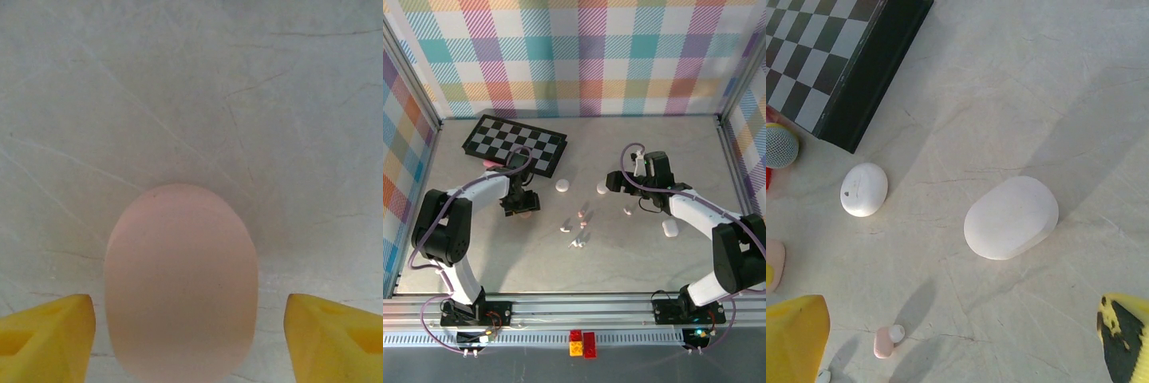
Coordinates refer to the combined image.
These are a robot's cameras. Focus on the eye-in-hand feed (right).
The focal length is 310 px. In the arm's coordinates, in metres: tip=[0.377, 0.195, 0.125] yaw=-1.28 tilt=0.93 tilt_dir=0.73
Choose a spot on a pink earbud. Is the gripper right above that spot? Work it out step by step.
Pink earbud: pixel (888, 341)
Where the gripper would land: (1057, 308)
Gap right in the image ≈ -0.124 m
Gap up in the image ≈ -0.022 m
Image right, in the arm's axes = (cos(yaw), sin(yaw)) = (cos(-1.28), sin(-1.28)) = (0.287, -0.958)
Image up, in the arm's axes = (-sin(yaw), cos(yaw)) = (0.958, 0.287)
Move = gap right × image right + gap up × image up = -0.124 × (0.287, -0.958) + (-0.022) × (0.958, 0.287) = (-0.057, 0.112) m
New position = tip + move = (0.377, 0.195) + (-0.057, 0.112) = (0.320, 0.307) m
Distance to move = √((-0.057)² + 0.112²) = 0.126 m
Lined up (within 0.02 m)? 0.126 ≥ 0.02, so no
